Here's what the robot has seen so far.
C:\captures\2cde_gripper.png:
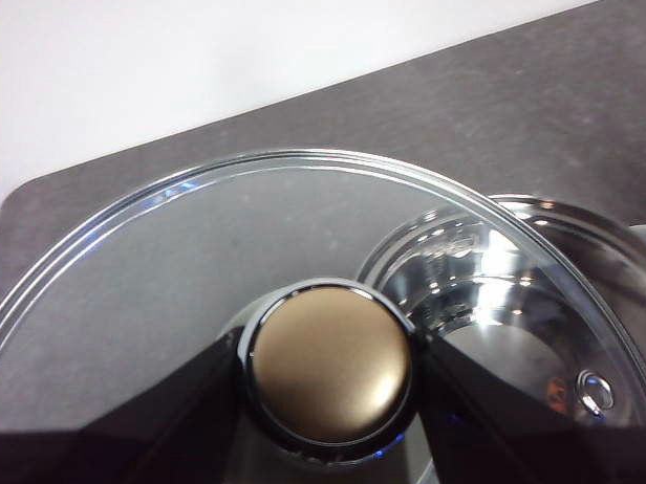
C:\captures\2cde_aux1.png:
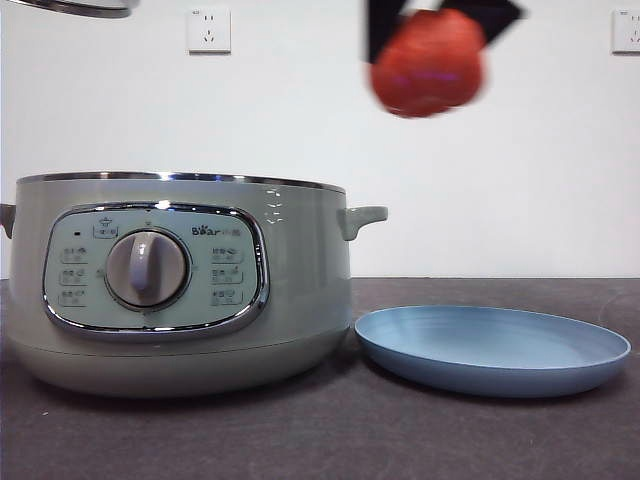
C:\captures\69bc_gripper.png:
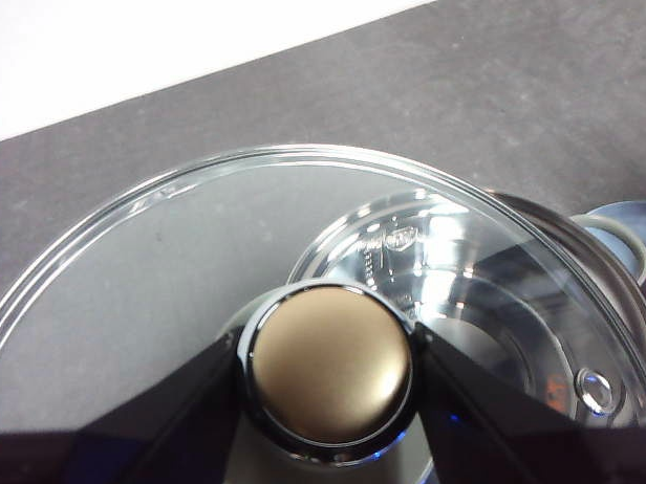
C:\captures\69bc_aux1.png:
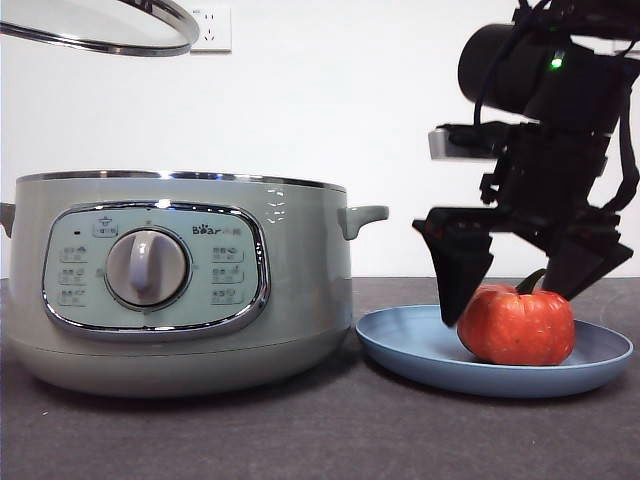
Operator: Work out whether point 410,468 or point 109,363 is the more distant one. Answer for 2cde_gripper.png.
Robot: Point 109,363, I'd say.
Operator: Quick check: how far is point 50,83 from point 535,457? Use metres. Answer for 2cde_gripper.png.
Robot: I get 0.784 meters.
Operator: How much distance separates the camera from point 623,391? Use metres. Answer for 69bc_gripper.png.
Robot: It's about 0.159 meters away.
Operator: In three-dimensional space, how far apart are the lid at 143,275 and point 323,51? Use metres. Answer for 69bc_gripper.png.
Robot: Straight line: 0.465 meters.
